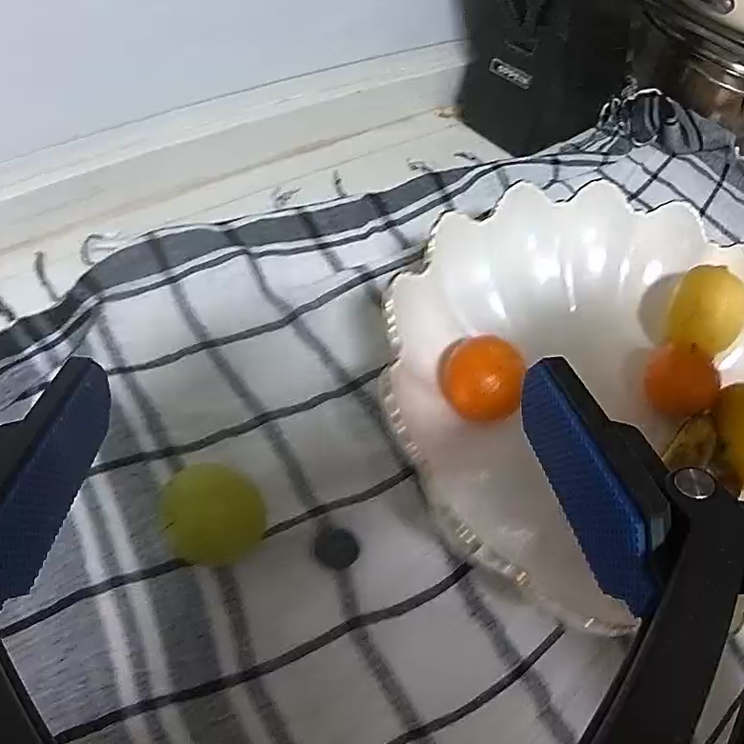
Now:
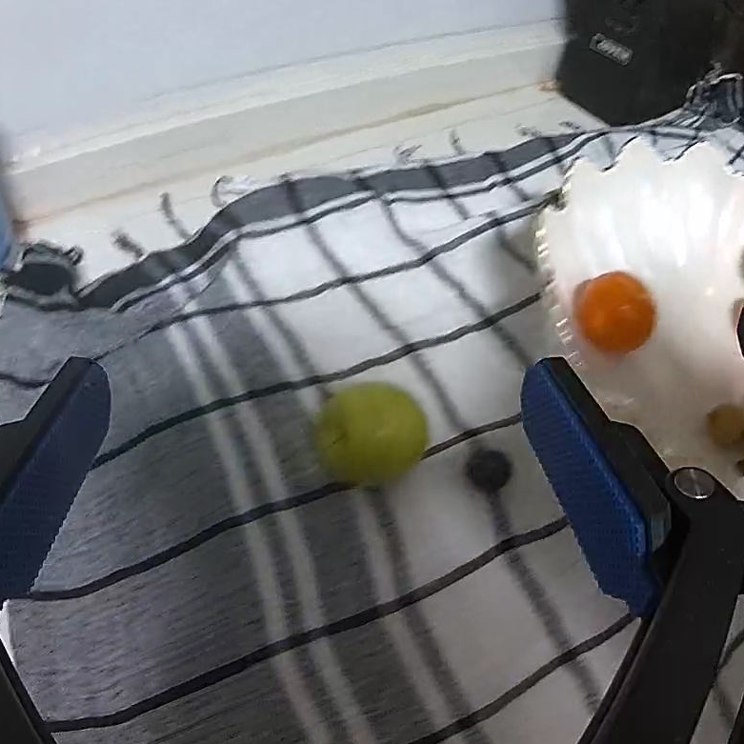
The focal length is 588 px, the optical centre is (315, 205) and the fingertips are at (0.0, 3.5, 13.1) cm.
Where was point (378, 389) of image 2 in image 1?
[215, 470]
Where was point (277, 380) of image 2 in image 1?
[132, 451]
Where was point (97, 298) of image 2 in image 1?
out of view
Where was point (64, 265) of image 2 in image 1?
out of view
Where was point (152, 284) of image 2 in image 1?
[18, 353]
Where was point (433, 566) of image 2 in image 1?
[278, 642]
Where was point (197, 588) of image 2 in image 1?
[58, 652]
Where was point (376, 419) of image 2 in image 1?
[209, 503]
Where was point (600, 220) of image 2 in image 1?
[475, 276]
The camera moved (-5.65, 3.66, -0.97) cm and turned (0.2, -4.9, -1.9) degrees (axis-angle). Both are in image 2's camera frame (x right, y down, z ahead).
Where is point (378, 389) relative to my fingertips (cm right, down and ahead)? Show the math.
Match in image 1: (215, 470)
Lens distortion: too large to triangulate
Depth ≈ 24.1 cm
Right of the camera ≈ 2.7 cm
Down from the camera ≈ 7.8 cm
From the fingertips = (right, down, depth) − fingertips = (2.7, 7.8, 24.1) − (0.0, 3.5, 13.1) = (2.7, 4.3, 11.0) cm
If I closed now, would that point be between the fingertips? no
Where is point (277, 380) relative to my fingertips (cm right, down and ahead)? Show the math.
Match in image 1: (132, 451)
Lens distortion: too large to triangulate
Depth ≈ 29.3 cm
Right of the camera ≈ -1.9 cm
Down from the camera ≈ 9.0 cm
From the fingertips = (right, down, depth) − fingertips = (-1.9, 9.0, 29.3) − (0.0, 3.5, 13.1) = (-1.9, 5.5, 16.2) cm
If I closed now, would that point be between the fingertips? no
